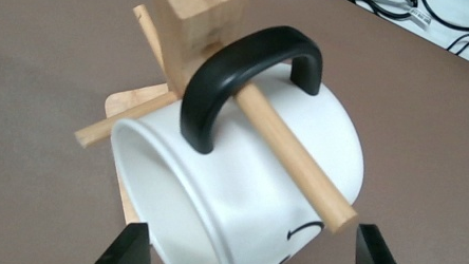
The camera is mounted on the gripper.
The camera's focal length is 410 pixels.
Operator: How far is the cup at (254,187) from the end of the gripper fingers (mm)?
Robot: 30 millimetres
